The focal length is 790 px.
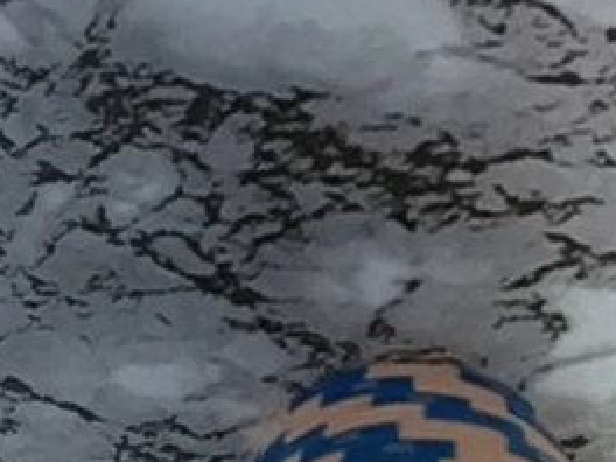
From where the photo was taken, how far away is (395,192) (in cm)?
8.1

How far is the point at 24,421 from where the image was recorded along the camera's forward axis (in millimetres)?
99

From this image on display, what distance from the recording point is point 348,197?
8.2 centimetres

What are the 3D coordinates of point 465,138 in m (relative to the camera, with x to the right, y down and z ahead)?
(0.016, -0.009, 0.078)

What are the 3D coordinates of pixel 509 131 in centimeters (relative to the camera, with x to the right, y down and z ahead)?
(2.0, -1.0, 7.7)

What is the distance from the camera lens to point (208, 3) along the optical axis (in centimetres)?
7.8

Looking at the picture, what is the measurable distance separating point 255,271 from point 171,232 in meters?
0.010

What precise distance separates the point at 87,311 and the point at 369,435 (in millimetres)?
38

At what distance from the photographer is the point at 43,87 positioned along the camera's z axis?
0.273 feet

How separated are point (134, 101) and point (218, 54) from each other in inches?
0.42

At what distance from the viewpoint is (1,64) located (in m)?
0.083

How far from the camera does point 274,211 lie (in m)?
0.084

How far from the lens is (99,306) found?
0.300ft

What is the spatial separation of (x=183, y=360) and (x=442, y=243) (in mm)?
34

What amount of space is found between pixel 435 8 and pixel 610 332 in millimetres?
41

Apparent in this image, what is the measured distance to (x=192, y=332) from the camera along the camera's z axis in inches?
3.57

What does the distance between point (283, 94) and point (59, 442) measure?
0.183 ft

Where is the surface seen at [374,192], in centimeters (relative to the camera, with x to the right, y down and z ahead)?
(0.7, -0.4, 8.2)
